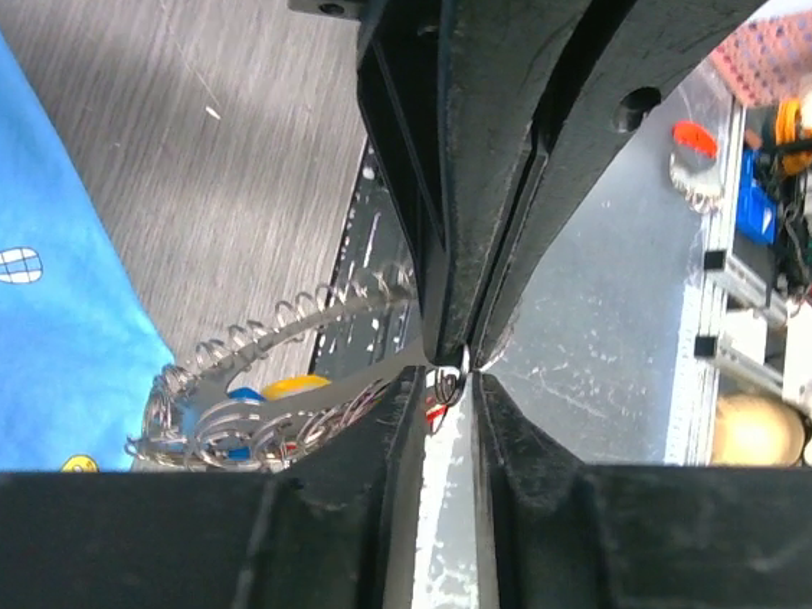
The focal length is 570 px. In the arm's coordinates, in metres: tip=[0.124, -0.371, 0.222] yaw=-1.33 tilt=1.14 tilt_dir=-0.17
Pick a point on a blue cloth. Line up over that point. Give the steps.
Blue cloth: pixel (81, 353)
Where the gripper would land: (195, 369)
Error right in the picture ≈ -0.056 m
Error up in the picture ≈ 0.008 m
Picture right, in the arm's axes = (cos(yaw), sin(yaw)) = (cos(-1.33), sin(-1.33)) = (0.238, -0.971)
Picture up, in the arm's axes = (-sin(yaw), cos(yaw)) = (0.971, 0.238)
Move = error right × picture right + error up × picture up = -0.056 × (0.238, -0.971) + 0.008 × (0.971, 0.238) = (-0.006, 0.056) m
Goal = tip + move = (0.124, -0.371) + (-0.006, 0.056) = (0.118, -0.315) m
Length of the move = √((-0.006)² + 0.056²) = 0.056 m
Lined up before the move (within 0.02 m)? 0.056 ≥ 0.02, so no
